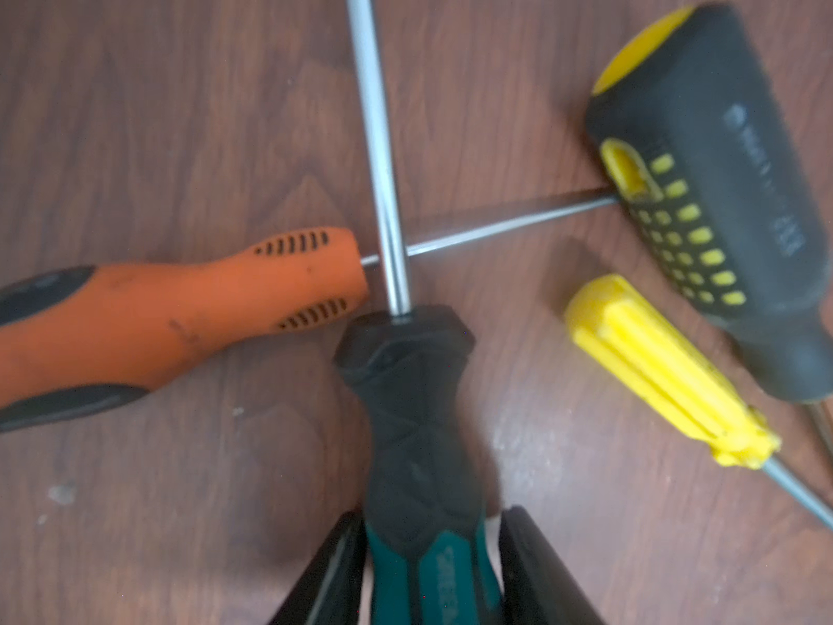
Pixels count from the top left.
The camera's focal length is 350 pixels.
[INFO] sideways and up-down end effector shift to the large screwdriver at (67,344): 6.0 cm left / 5.9 cm up.
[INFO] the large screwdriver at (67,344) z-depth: 5.7 cm.
